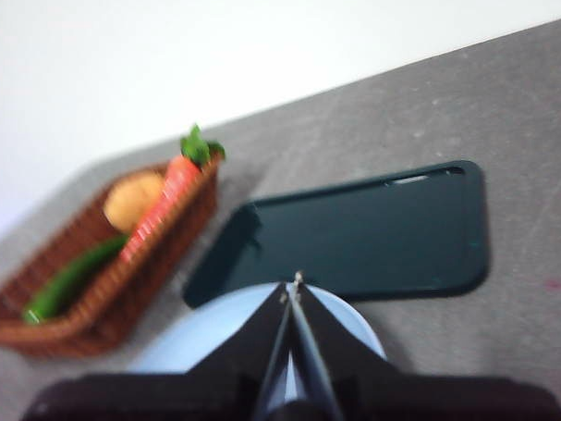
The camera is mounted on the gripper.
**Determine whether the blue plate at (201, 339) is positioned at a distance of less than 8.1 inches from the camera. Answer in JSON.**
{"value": false}

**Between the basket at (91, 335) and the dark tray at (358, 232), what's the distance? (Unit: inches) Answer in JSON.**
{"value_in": 9.2}

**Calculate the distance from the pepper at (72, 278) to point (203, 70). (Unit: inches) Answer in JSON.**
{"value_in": 19.9}

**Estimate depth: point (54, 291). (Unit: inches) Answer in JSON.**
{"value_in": 16.9}

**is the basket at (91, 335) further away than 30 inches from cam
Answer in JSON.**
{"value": false}

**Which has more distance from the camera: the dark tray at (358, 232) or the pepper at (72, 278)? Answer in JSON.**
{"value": "pepper"}

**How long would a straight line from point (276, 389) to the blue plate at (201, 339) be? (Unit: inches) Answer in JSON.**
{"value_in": 9.6}

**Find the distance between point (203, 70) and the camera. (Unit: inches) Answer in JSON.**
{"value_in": 32.1}

